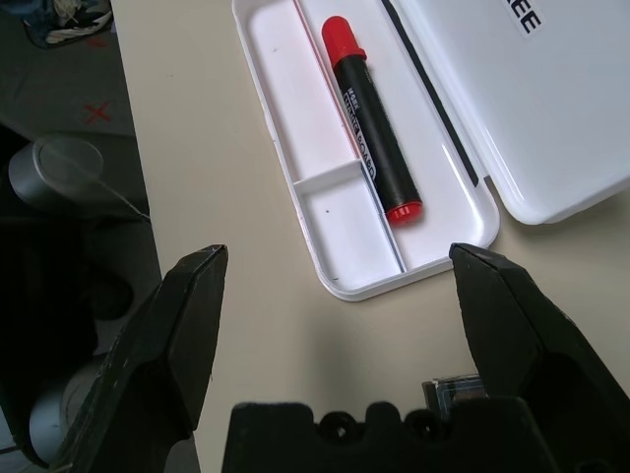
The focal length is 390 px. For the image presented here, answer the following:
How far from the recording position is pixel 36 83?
1.226m

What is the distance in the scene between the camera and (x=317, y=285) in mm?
198

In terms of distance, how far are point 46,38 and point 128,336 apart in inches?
60.01

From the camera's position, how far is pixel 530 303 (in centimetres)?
8.7

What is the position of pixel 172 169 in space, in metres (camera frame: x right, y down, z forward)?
(-0.081, -0.039, 0.231)

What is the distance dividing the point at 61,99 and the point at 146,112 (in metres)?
1.203

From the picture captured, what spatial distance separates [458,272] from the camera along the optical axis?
0.396ft

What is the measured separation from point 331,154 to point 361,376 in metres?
0.116

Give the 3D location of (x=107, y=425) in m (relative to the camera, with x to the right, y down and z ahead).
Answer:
(-0.035, 0.033, 0.067)

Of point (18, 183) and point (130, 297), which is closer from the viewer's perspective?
point (18, 183)

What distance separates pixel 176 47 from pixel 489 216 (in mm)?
221

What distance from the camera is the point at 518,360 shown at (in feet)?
0.278

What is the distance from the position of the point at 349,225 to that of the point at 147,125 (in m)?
0.144

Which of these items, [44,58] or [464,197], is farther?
[44,58]

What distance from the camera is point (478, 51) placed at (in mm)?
181

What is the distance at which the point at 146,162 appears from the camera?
0.773 feet

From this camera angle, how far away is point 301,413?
0.061 m

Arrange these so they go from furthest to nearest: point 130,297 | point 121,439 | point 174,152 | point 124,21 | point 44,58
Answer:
1. point 44,58
2. point 130,297
3. point 124,21
4. point 174,152
5. point 121,439

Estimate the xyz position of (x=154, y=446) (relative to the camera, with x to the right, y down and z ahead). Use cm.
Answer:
(-3.2, 4.4, 8.1)

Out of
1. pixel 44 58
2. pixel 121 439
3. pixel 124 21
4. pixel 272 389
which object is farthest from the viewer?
pixel 44 58

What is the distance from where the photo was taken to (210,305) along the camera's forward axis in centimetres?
11.2

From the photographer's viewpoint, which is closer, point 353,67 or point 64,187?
point 353,67

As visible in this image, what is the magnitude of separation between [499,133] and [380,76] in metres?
0.078
